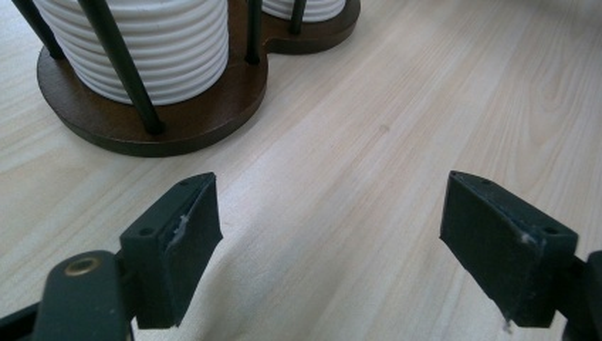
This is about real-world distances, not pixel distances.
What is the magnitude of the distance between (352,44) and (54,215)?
18.9 centimetres

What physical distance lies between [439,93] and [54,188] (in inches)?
8.38

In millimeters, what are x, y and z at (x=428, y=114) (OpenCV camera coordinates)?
(77, -34, 187)

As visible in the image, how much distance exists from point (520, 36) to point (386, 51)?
0.447ft

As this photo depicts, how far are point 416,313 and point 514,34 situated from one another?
25.4 cm

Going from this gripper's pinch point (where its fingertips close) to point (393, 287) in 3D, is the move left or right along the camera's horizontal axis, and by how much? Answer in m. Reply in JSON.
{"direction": "right", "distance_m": 0.029}

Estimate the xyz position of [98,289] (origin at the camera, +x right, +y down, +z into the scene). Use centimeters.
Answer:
(-3.4, 2.0, 5.2)

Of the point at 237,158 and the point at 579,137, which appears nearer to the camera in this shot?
the point at 237,158

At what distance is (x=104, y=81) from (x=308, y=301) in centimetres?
12.5

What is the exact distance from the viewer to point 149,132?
0.13m

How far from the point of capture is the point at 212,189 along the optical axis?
0.09 metres

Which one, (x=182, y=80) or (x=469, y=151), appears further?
(x=469, y=151)

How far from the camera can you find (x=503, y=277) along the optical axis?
0.07m

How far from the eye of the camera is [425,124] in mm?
183

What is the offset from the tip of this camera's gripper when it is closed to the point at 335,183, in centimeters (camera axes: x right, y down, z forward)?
(0.7, -0.1, 3.6)

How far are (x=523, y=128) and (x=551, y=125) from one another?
2.5 cm

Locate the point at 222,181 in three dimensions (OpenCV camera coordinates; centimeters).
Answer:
(-3.6, 0.5, 14.0)

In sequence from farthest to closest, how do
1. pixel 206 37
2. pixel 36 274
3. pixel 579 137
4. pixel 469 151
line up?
pixel 579 137 → pixel 469 151 → pixel 206 37 → pixel 36 274

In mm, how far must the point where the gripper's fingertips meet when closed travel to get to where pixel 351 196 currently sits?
37

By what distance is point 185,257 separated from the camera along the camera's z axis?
0.07 meters

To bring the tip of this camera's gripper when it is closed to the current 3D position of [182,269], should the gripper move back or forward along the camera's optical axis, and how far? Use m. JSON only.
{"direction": "back", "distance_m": 0.044}

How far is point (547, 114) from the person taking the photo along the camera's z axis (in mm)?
209

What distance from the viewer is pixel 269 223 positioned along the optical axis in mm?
134

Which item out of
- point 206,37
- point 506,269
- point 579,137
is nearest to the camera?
point 506,269

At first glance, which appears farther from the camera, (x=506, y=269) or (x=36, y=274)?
(x=36, y=274)

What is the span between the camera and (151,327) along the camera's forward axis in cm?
6.5

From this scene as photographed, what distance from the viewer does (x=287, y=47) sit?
18.7cm
